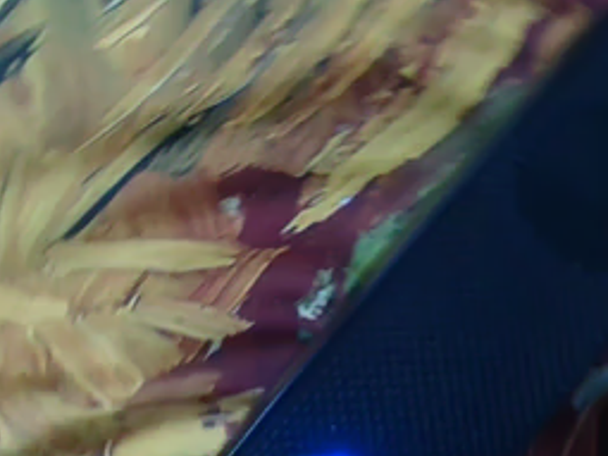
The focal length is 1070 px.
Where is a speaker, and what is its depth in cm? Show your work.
Location: (594, 196)
Opposite edges: (394, 258), (561, 404)
Apparent size = sqrt((561 - 394)^2 + (404 - 258)^2) = 222 px
Real size: about 5.6 cm
Distance = focal length * real size / apparent size = 1070 * 5.6 / 222 = 27.0 cm
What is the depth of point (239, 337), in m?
0.327
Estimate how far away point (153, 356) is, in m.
0.327
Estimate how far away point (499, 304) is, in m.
0.272
